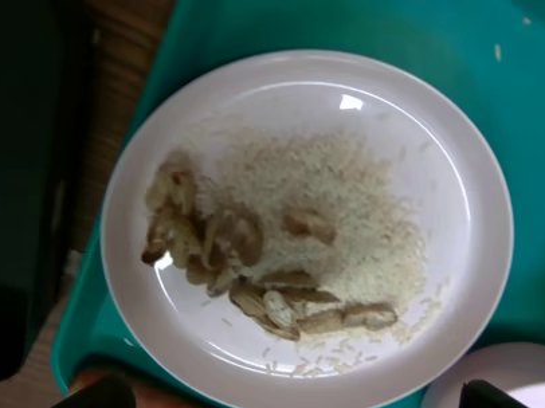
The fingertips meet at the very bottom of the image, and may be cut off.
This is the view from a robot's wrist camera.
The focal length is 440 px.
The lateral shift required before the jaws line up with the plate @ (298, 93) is 0.001 m right.
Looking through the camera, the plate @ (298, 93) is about 0.182 m away.
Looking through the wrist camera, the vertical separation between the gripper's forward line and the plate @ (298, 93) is 0.048 m up.
